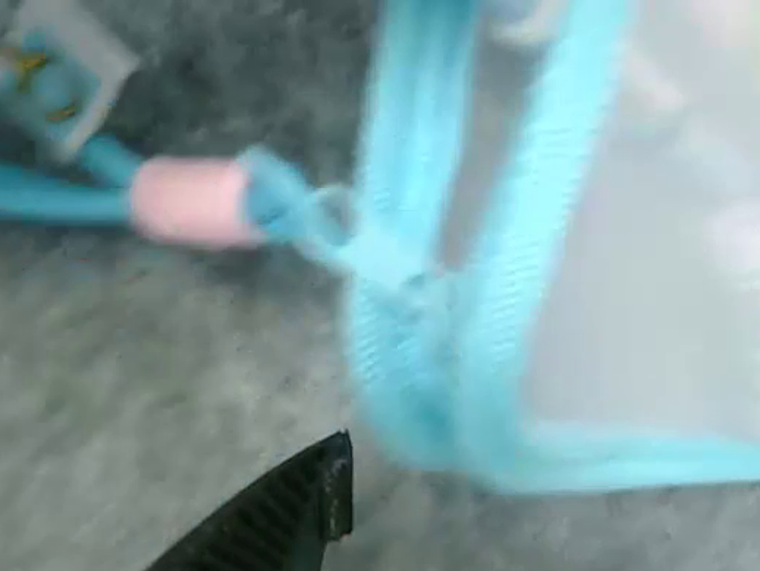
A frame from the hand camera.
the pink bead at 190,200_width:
1 inch
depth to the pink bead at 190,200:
6 inches
